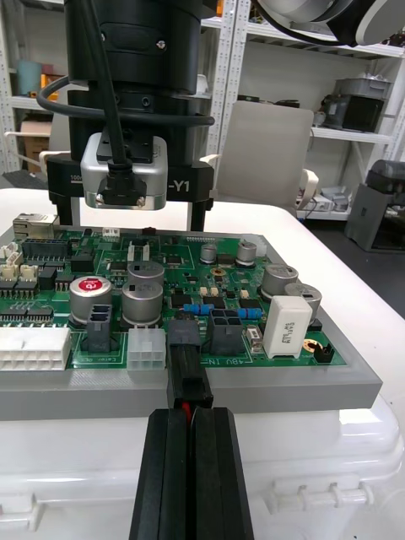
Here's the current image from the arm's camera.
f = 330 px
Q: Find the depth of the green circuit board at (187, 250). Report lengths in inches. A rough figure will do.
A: Approximately 9 in
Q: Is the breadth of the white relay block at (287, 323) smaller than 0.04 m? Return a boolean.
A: True
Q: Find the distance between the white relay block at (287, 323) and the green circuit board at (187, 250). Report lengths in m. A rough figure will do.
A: Approximately 0.11 m
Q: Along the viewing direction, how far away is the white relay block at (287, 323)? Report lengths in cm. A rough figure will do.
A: Approximately 13 cm
